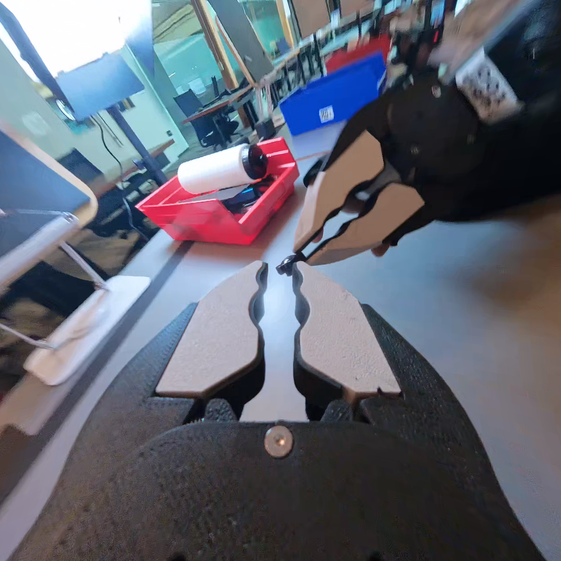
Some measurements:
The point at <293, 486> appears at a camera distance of 44 mm.
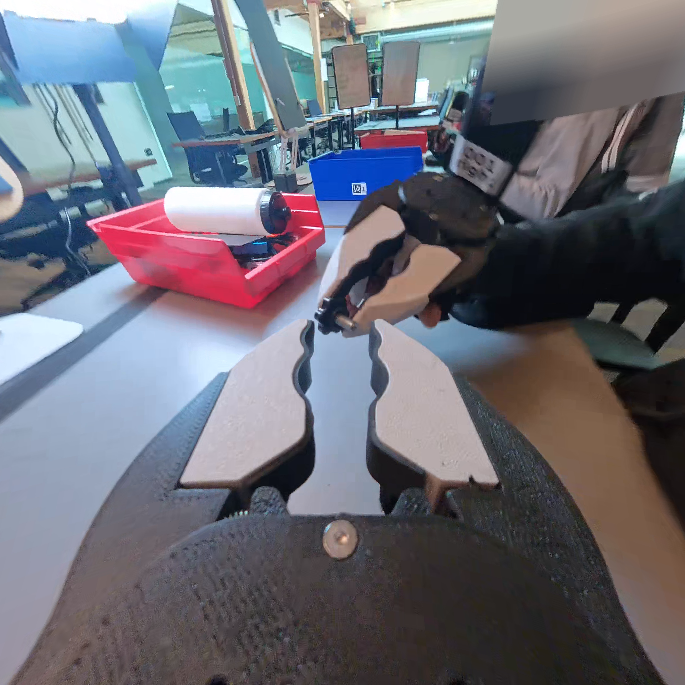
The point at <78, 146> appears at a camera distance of 4060 mm.
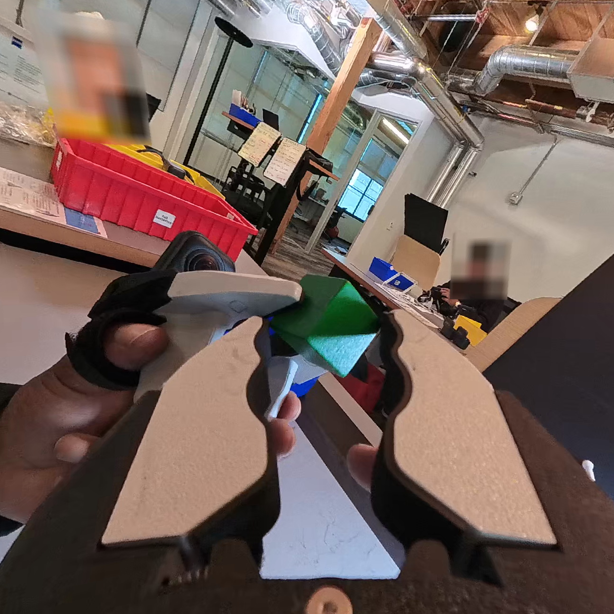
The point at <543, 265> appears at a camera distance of 4328 mm.
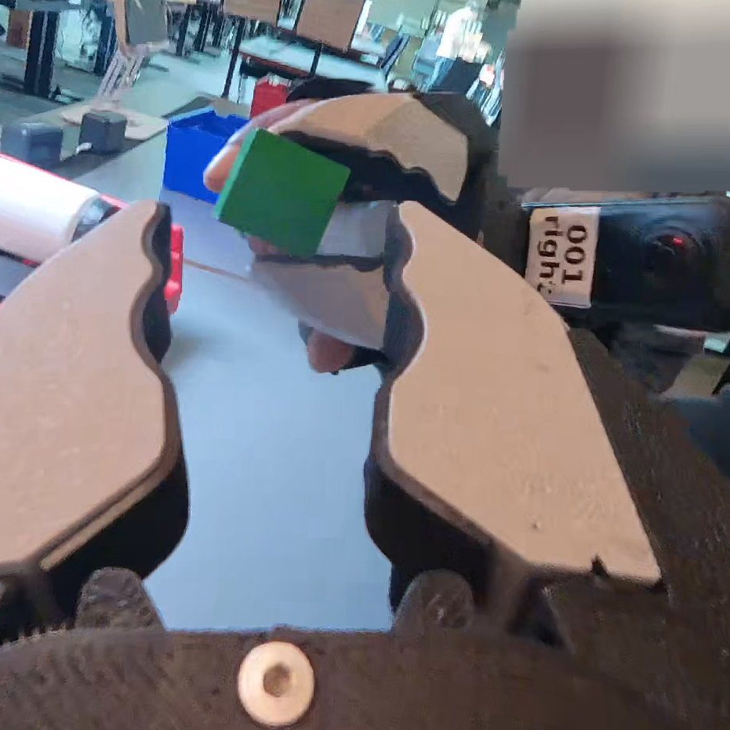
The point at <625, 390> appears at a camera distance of 90 mm.
